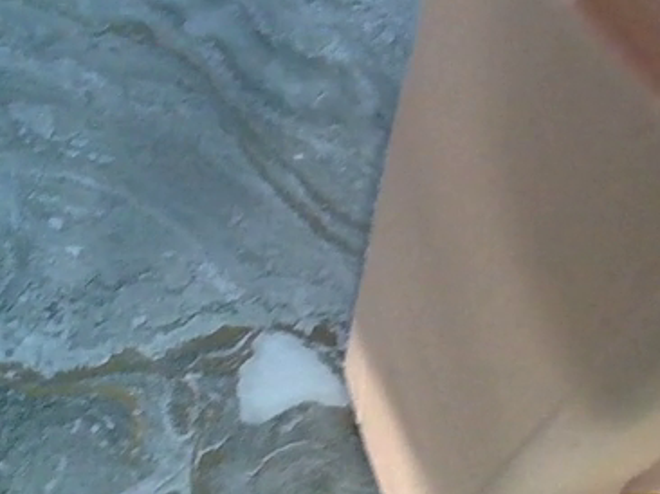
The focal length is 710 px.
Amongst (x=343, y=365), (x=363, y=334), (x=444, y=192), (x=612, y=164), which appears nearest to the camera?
(x=612, y=164)

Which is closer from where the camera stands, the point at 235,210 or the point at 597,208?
the point at 597,208

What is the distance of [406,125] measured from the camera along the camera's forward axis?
0.084 m

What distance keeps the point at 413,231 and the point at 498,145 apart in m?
0.024

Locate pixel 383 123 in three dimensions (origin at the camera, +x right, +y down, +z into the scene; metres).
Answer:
(0.013, -0.031, 0.177)

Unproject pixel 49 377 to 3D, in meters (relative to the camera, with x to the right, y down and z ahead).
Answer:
(-0.049, 0.023, 0.126)

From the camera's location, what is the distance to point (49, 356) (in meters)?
0.128

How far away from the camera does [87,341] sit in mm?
131

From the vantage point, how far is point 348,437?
0.441 ft

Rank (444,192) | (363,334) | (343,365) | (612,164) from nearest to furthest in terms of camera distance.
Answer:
(612,164), (444,192), (363,334), (343,365)

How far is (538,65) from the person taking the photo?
0.207 ft

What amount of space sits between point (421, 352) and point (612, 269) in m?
0.040

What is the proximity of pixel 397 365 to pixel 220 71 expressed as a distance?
94mm

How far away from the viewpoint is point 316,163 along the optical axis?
0.165 metres

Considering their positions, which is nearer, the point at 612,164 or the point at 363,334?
the point at 612,164

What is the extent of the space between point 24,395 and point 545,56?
0.103m

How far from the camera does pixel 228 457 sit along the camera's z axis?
0.127m

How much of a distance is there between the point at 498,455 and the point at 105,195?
0.319 feet

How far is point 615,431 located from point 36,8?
0.505 feet

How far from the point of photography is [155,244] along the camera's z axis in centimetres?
14.4

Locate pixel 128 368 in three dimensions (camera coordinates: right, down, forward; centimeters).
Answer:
(-3.6, 2.2, 13.0)

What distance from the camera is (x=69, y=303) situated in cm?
13.3

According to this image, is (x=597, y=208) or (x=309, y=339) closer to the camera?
(x=597, y=208)
